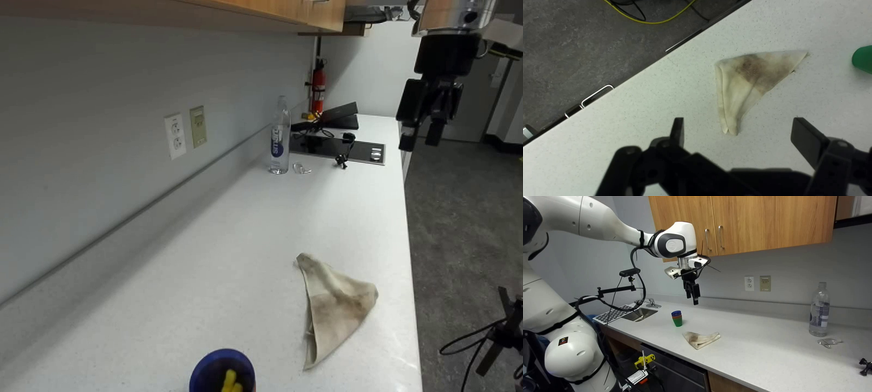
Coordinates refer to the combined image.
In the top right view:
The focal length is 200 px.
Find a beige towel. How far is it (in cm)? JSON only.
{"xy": [746, 76], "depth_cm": 45.9}
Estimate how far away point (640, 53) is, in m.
1.349
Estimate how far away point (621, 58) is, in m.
1.345
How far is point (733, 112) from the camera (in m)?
0.487
